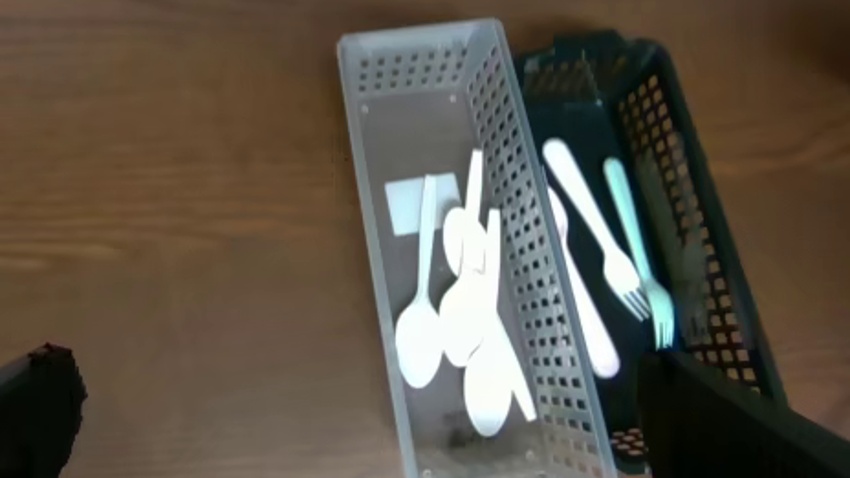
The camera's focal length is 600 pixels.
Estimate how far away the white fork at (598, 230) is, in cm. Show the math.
Real size ≈ 16.0 cm
Opposite edges: (552, 140), (643, 319)
Size in pixels = √((643 - 552)² + (319 - 140)²) = 201 px
Distance = focal length × real size / size in pixels = 600 × 16.0 / 201 = 47.8 cm
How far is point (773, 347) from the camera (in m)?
0.473
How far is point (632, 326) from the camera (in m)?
0.464
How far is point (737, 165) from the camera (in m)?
0.521
